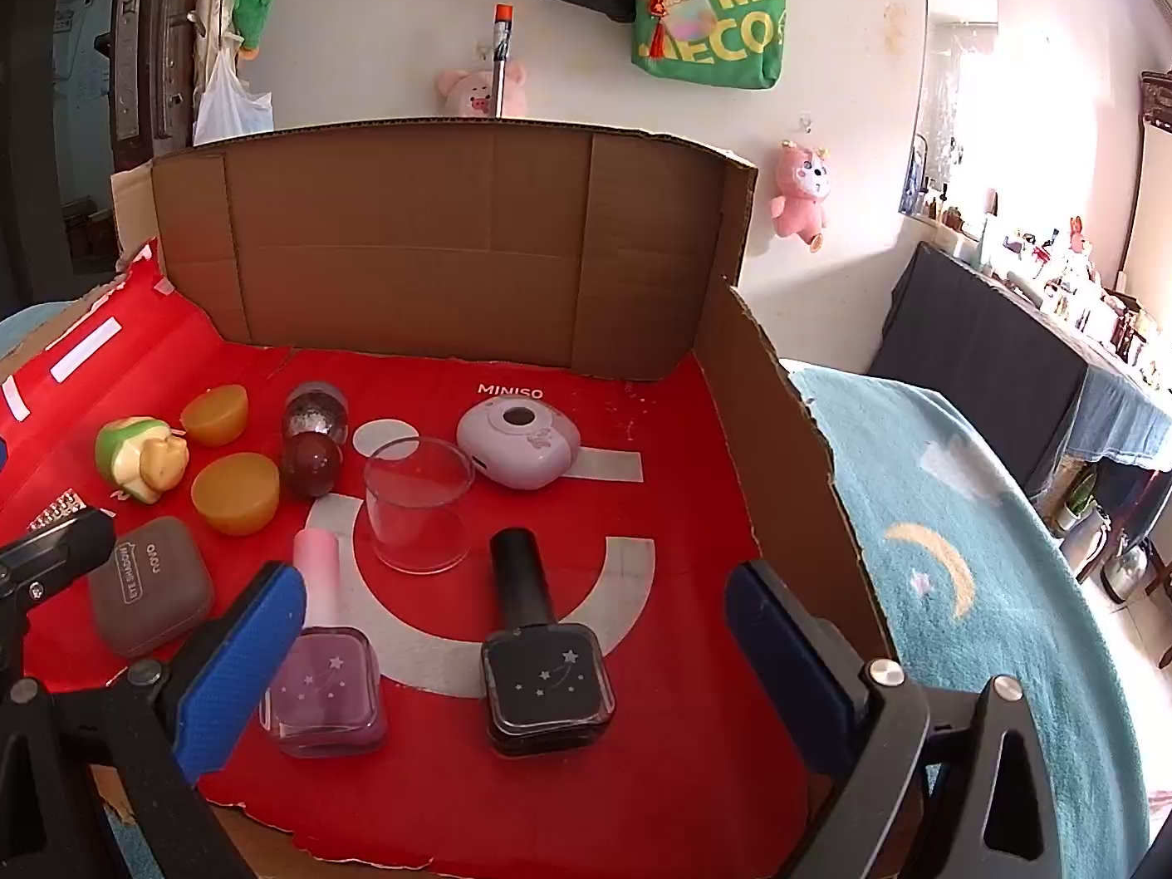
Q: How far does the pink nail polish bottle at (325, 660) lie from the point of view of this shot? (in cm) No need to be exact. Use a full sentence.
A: The pink nail polish bottle at (325, 660) sits 12 cm from the camera.
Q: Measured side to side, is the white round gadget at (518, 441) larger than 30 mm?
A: Yes.
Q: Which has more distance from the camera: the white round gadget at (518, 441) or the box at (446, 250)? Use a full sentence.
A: Between the box at (446, 250) and the white round gadget at (518, 441), the one lying at greater depth is the box.
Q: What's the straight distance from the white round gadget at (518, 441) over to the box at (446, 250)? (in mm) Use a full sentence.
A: The white round gadget at (518, 441) and the box at (446, 250) sit about 117 mm from each other.
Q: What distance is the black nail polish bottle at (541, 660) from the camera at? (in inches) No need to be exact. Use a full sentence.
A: Measured from the camera, the black nail polish bottle at (541, 660) is 5 in away.
